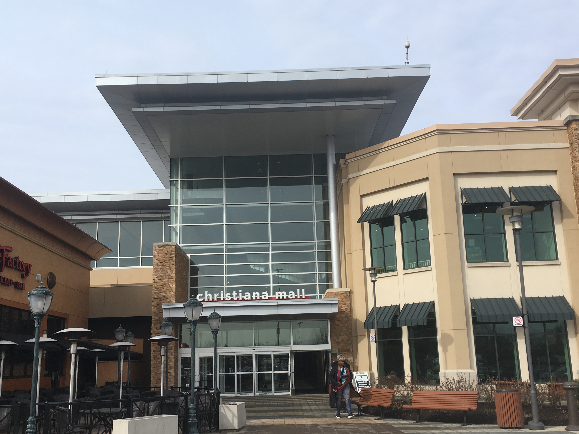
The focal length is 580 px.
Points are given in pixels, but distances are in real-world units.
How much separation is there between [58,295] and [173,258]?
5.91 m

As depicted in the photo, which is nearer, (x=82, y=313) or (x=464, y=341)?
(x=464, y=341)

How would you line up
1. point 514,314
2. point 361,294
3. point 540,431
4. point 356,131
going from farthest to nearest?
1. point 356,131
2. point 361,294
3. point 514,314
4. point 540,431

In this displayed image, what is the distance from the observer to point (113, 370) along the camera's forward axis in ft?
114

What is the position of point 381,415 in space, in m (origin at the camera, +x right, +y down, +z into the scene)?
(2.77, 6.01, 17.52)

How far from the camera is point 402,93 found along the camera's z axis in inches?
1169

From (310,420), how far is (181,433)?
4.40m

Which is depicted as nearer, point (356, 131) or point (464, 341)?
point (464, 341)

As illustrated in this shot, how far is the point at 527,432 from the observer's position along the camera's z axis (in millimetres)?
13642

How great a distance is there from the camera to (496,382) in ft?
58.6

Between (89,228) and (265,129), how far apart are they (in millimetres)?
13874

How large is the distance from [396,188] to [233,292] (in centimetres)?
1043

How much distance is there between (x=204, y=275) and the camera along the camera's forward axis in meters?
31.8

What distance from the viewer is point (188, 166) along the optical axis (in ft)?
111

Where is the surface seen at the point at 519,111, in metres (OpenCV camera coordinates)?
(11.87, -5.45, 30.61)

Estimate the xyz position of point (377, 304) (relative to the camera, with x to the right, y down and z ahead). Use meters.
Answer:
(3.97, 3.97, 26.42)

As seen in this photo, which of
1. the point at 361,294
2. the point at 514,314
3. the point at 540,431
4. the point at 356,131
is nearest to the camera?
the point at 540,431

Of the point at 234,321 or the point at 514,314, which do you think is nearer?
the point at 514,314

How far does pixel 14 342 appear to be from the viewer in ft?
62.5

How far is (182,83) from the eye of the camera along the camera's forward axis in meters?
28.1

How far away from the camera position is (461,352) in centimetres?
2233

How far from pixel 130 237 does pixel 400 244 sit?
1854 centimetres

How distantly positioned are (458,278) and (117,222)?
22517 millimetres
